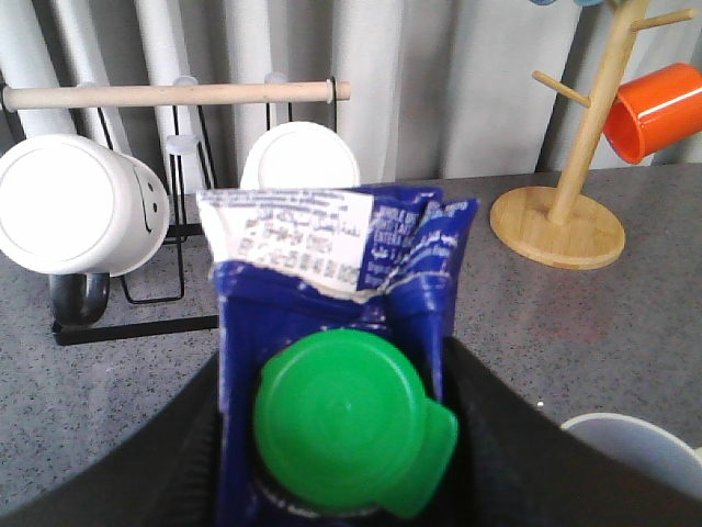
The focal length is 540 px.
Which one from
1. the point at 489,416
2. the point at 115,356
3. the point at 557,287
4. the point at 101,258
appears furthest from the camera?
the point at 557,287

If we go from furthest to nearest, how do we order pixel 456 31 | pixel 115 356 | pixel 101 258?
1. pixel 456 31
2. pixel 115 356
3. pixel 101 258

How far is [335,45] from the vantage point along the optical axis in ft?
1.750

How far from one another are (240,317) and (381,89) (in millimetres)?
480

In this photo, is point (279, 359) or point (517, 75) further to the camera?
point (517, 75)

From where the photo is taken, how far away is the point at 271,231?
99mm

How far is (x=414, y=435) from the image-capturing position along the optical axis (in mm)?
86

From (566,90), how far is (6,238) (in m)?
0.432

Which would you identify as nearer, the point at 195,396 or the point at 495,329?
the point at 195,396

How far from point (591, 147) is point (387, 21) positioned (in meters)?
0.220

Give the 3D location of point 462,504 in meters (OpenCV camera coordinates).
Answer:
(0.018, 0.044, 0.090)

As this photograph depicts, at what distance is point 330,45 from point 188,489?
515 millimetres

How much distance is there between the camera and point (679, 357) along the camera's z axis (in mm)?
420

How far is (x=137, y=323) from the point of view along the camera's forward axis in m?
0.434

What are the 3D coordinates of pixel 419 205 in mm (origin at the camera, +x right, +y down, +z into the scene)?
(13, -7, 105)

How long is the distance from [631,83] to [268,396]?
0.501m

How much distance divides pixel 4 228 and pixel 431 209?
1.018 ft

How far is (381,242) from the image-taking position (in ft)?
0.340

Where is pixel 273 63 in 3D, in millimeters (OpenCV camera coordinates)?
(-73, -165, 507)

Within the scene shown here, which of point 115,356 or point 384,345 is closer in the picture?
point 384,345

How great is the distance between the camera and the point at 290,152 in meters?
0.344

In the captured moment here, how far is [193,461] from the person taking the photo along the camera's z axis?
7.7 cm

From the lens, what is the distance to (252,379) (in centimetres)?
9.5
